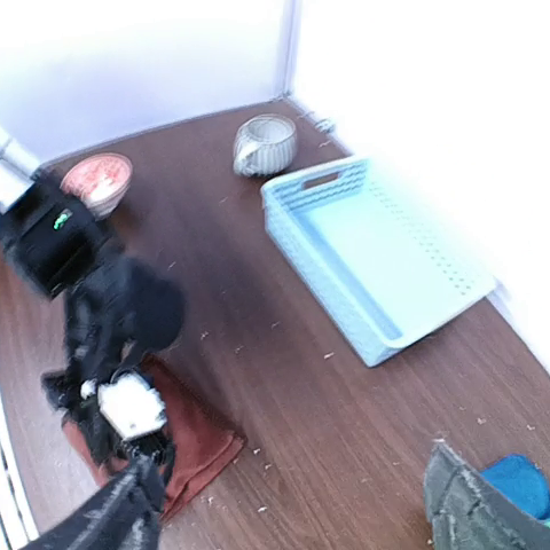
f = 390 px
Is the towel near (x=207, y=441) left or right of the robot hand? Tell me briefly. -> Left, that's it.
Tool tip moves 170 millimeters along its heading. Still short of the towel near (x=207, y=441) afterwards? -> Yes
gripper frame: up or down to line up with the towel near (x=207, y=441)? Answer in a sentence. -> You'd move down.
